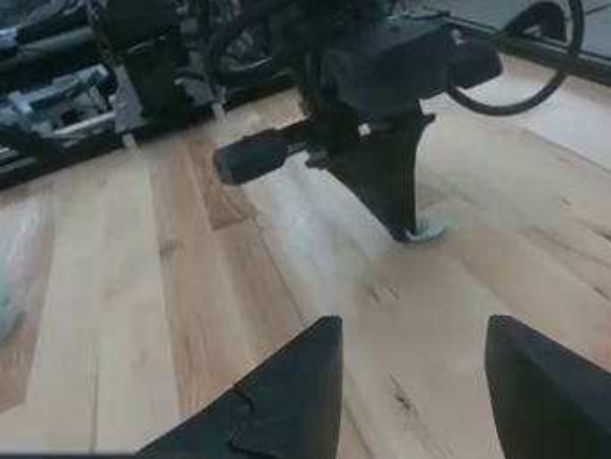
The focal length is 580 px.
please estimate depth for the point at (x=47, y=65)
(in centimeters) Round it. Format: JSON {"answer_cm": 121}
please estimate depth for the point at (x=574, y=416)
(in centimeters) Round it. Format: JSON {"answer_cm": 7}
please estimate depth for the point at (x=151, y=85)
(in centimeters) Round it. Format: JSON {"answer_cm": 69}
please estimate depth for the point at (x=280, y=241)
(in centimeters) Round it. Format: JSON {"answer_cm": 43}
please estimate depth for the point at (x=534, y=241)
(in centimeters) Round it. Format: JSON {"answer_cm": 34}
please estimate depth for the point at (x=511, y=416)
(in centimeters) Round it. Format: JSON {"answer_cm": 9}
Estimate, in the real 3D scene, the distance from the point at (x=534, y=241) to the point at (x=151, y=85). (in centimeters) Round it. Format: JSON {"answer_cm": 50}
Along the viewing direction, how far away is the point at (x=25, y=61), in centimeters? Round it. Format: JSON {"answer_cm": 119}
